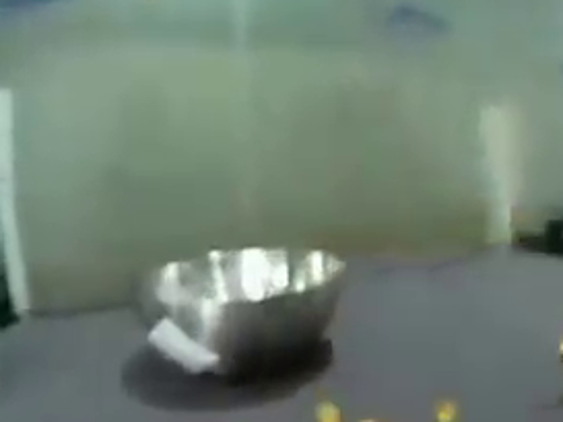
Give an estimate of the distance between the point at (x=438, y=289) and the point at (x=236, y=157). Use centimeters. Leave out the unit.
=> 40.5
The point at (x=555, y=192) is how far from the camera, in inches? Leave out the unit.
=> 40.8
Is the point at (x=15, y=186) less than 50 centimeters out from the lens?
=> no
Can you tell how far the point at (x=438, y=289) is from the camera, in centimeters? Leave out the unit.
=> 58.7
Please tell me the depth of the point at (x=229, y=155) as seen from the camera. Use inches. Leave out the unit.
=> 29.9
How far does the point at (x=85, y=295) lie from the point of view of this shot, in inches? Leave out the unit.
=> 27.4
